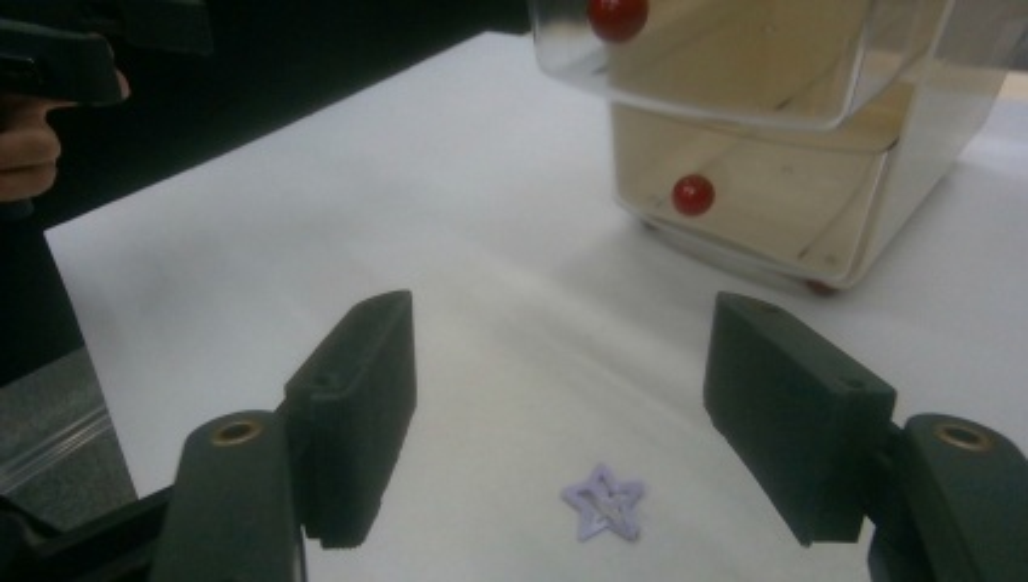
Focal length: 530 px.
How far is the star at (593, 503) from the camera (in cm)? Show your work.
True size ~ 2.5 cm
Edge pixels: (566, 503), (636, 503)
Apparent size = 636 - 566 = 70 px
Depth = focal length * true size / apparent size = 530 * 2.5 / 70 = 18.9 cm
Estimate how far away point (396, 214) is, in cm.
36.2
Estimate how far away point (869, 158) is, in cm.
18.3
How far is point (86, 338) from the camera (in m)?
0.314
